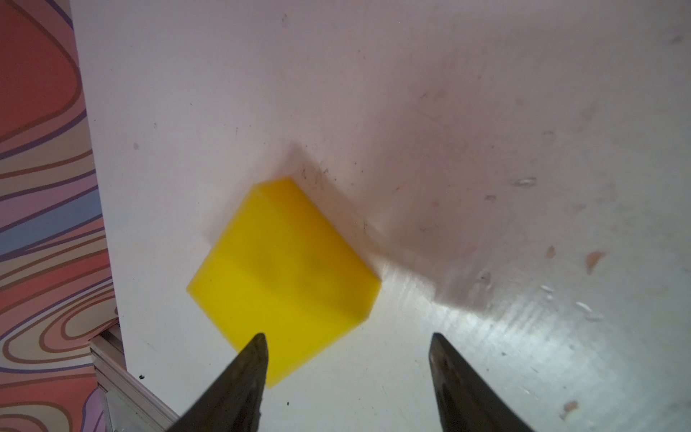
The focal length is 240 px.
> what depth is the white table at pixel [486, 112] at
No need to be exact.
I'd say 9 cm.
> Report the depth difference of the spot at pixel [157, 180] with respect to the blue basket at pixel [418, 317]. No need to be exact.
I don't see any blue basket in this image.
> Locate the yellow sponge and estimate the distance from the camera (cm).
[284, 277], 11 cm
